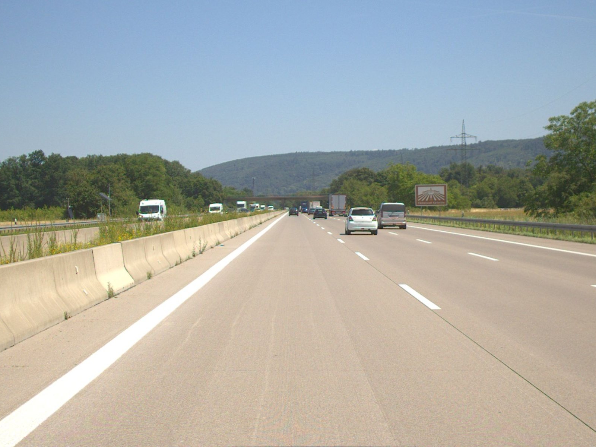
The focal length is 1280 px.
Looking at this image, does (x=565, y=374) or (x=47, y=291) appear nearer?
(x=565, y=374)

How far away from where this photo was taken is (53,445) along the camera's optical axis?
8052mm

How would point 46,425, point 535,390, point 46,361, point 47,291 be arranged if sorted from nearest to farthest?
point 46,425 → point 535,390 → point 46,361 → point 47,291

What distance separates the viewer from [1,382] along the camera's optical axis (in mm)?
10909

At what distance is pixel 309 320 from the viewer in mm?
16984

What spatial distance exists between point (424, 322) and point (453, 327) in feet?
2.36

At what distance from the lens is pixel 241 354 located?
13055mm

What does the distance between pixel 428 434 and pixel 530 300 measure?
1248 cm

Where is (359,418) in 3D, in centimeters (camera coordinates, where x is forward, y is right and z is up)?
(917, 44, -139)

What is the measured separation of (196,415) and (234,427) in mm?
607

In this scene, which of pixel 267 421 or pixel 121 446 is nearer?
pixel 121 446

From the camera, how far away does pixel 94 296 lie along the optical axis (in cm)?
1875

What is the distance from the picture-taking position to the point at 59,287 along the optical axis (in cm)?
1692

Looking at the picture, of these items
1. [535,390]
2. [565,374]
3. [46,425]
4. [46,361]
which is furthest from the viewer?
[46,361]

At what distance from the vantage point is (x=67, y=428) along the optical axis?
8733mm

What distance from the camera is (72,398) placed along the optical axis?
10.1m

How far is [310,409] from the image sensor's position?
31.7 ft

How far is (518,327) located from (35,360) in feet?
20.9

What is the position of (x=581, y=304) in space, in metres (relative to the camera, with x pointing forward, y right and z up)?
(19.77, 4.40, -1.25)

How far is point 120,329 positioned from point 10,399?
18.1ft

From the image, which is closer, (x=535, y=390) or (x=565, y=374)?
(x=535, y=390)

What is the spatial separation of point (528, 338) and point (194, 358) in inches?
168

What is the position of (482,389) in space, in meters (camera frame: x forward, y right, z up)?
(10.59, 1.53, -1.37)
